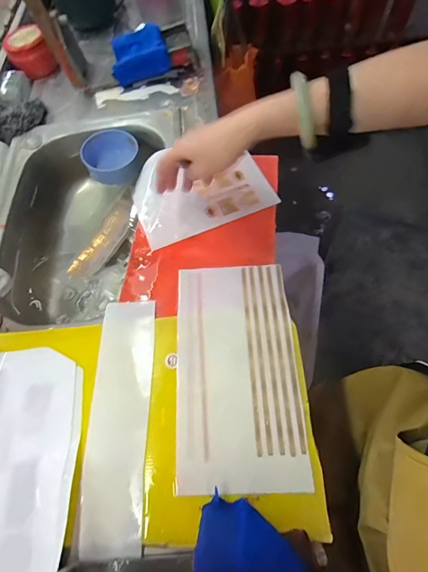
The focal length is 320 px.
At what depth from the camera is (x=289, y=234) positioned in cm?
94.5

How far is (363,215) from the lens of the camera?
4.011 ft

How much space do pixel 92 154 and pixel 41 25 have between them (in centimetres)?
23.3

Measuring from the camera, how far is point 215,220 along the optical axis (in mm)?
498

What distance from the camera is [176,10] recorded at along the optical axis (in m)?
0.86

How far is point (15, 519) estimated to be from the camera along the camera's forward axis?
343 mm

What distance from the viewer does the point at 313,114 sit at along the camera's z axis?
330 millimetres

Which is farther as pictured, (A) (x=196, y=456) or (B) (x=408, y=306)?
(B) (x=408, y=306)

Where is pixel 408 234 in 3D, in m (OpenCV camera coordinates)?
(0.724, -0.191, 1.182)

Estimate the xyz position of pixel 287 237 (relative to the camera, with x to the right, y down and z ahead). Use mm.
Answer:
(222, -145, 957)

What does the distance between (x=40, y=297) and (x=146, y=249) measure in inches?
9.26

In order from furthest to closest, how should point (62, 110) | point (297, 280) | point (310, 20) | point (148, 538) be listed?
point (310, 20), point (297, 280), point (62, 110), point (148, 538)

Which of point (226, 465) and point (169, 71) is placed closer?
point (226, 465)

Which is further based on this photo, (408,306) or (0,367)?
(408,306)

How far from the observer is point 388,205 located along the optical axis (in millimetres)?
1351

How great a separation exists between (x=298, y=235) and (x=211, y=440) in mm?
712

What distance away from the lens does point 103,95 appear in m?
0.70

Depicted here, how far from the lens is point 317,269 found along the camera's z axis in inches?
38.95

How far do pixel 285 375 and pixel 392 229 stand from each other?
1.06 m

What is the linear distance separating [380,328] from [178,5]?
111.2cm

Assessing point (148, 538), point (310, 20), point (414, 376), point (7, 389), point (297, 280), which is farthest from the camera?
point (310, 20)

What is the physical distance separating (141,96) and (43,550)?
0.77 meters

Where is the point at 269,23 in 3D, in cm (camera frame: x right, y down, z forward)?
(25.0, -117.7, 142.4)
